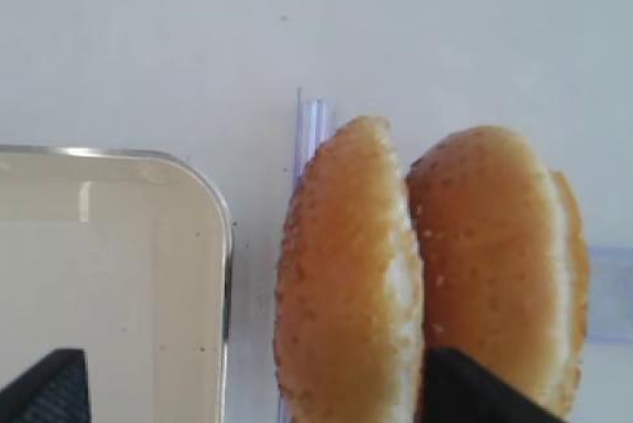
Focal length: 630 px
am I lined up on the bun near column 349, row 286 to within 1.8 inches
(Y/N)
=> Y
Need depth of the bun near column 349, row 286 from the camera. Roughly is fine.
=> 5 inches
